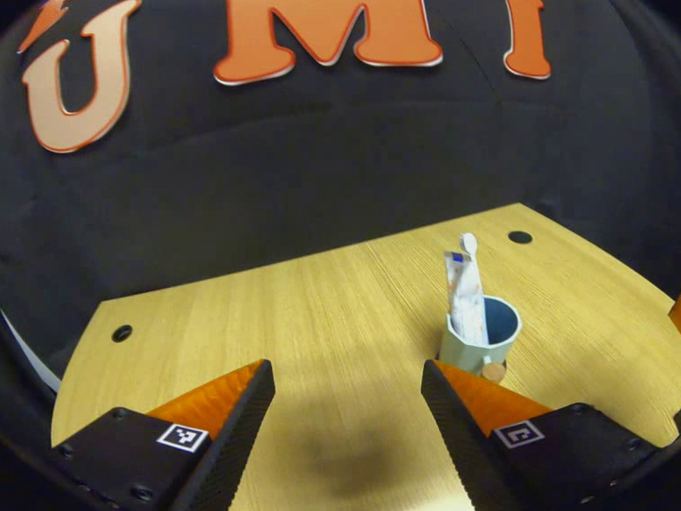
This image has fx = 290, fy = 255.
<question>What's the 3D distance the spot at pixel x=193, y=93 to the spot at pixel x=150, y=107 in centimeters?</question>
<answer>roughly 6 centimeters</answer>
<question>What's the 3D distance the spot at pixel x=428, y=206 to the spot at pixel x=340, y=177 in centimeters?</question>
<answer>roughly 17 centimeters</answer>
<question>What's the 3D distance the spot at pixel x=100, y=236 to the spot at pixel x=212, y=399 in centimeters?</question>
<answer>roughly 45 centimeters</answer>
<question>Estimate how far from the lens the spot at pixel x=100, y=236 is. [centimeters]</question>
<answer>Around 36 centimeters.</answer>
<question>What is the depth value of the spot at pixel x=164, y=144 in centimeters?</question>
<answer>31 centimeters or so.</answer>
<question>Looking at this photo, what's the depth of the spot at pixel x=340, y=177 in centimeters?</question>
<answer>Roughly 40 centimeters.</answer>
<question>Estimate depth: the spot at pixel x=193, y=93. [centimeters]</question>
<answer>28 centimeters from the camera.</answer>
